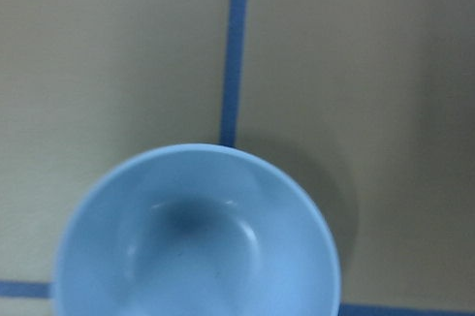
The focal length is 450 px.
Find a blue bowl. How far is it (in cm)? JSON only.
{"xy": [195, 241], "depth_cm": 26.1}
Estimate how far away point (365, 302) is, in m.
0.275
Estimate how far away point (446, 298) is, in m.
0.276
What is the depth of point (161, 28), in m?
0.259
